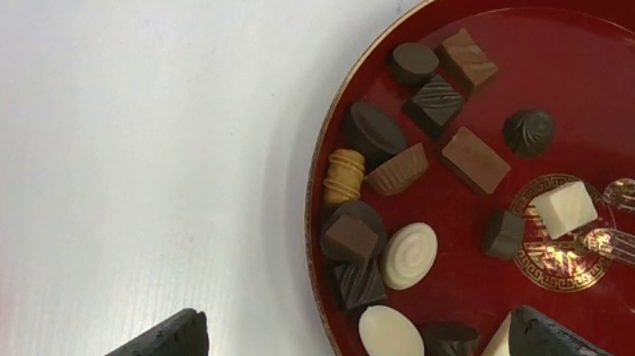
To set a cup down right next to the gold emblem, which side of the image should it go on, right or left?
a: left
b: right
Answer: b
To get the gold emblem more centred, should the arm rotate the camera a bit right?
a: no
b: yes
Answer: b
